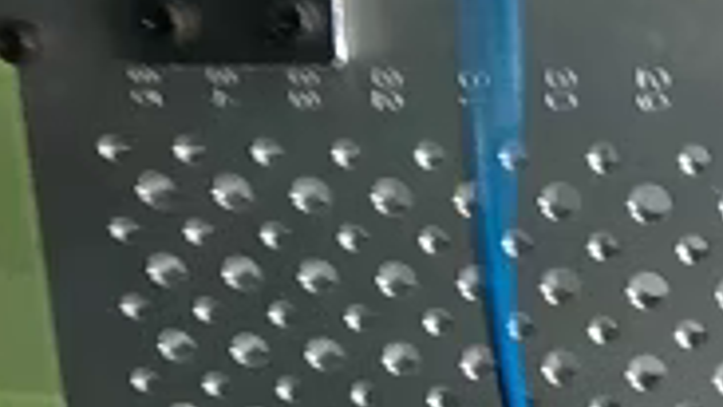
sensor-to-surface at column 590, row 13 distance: 9.9 inches.
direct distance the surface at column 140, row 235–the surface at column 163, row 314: 0.8 inches.
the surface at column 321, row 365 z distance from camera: 11.7 inches.
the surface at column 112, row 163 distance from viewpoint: 12.0 inches.
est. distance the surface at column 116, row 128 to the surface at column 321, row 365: 2.9 inches.
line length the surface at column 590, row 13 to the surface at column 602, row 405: 3.5 inches.
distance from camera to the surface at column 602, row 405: 10.7 inches.
